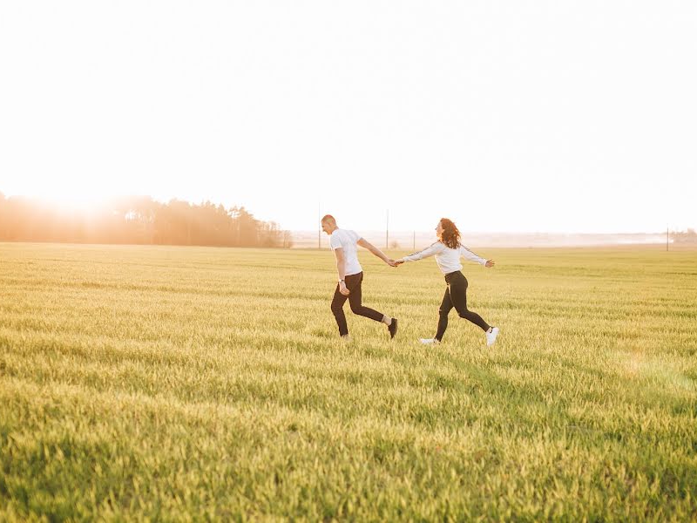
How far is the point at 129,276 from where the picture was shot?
72.5 ft

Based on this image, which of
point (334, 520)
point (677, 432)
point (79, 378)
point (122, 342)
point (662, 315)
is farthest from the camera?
point (662, 315)

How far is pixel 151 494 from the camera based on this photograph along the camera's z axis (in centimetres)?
330

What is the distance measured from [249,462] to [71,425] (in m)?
1.74

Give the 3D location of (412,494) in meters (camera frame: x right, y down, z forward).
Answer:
(0.44, 1.61, 3.26)

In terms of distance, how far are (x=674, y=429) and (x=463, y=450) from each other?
2237mm

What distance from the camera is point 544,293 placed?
19.1 m

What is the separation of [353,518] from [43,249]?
56220 millimetres

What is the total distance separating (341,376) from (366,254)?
182ft

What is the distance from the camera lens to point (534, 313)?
13.3 m

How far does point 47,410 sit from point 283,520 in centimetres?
307

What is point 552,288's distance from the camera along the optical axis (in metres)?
21.8

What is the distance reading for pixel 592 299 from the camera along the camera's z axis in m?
17.0

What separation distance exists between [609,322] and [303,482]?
427 inches

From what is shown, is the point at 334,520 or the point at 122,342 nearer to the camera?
the point at 334,520

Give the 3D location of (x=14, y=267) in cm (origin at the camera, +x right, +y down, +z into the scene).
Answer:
(-1731, 30, 2475)

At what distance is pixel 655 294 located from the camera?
1955cm

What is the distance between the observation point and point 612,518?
3.06 m

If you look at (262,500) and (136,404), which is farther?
(136,404)

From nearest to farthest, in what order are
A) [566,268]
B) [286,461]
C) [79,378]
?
[286,461], [79,378], [566,268]

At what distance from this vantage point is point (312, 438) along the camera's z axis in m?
4.16

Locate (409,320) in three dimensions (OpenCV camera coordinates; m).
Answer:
(1.48, 1.42, 11.32)

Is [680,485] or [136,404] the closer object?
[680,485]
